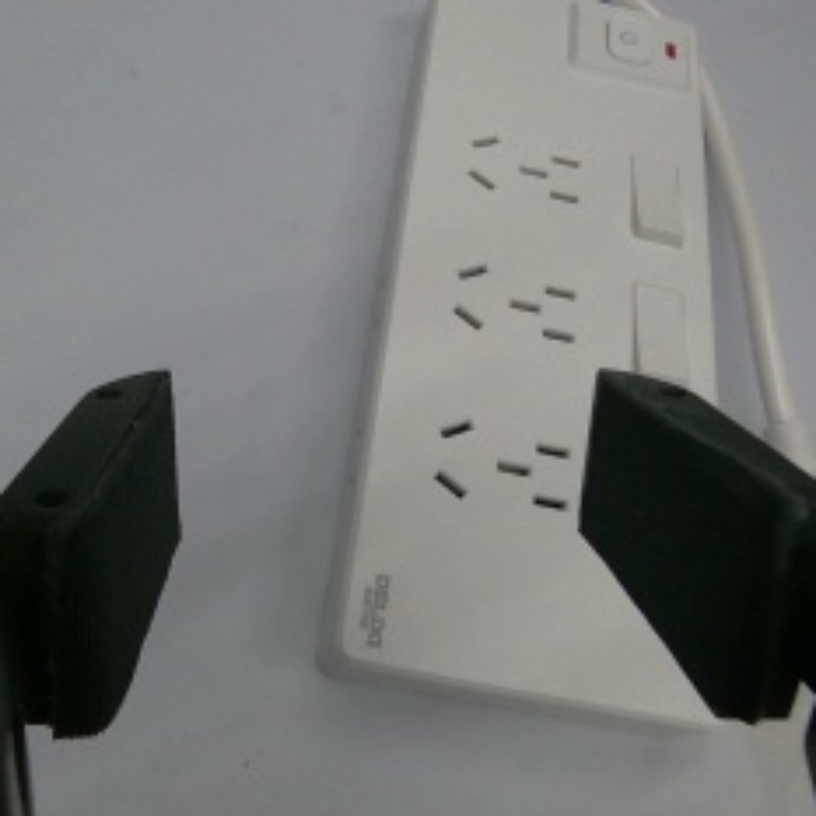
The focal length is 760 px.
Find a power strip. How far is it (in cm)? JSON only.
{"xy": [548, 288], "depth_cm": 19.5}
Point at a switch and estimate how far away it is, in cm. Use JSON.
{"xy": [656, 173], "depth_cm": 21.2}
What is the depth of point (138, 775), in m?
0.163
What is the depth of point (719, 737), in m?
0.180
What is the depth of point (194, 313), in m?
0.207
